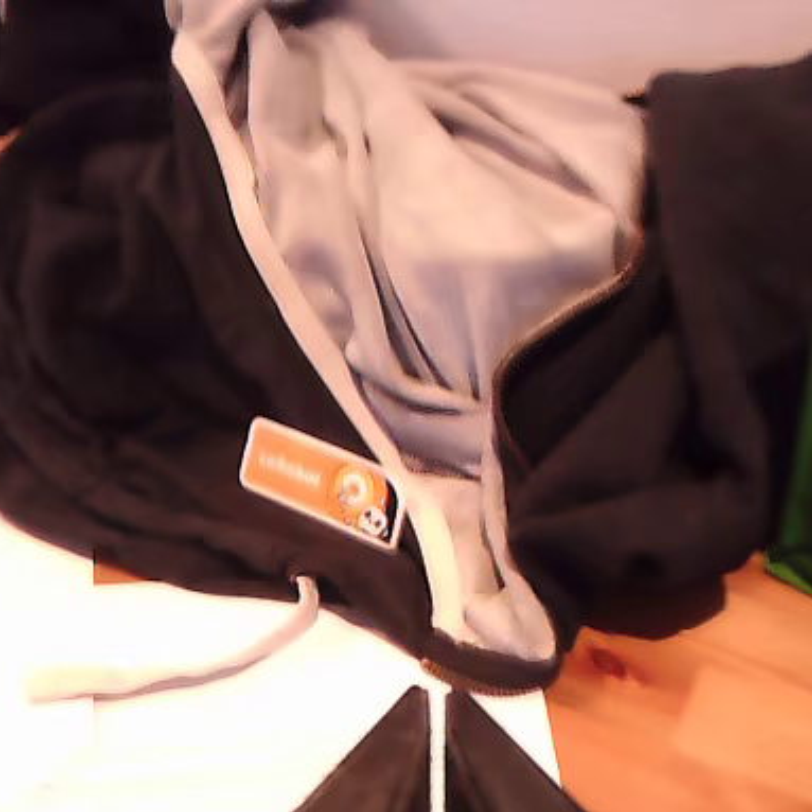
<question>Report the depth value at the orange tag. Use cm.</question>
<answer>46.5 cm</answer>
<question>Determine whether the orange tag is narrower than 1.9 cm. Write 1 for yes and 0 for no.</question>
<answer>0</answer>
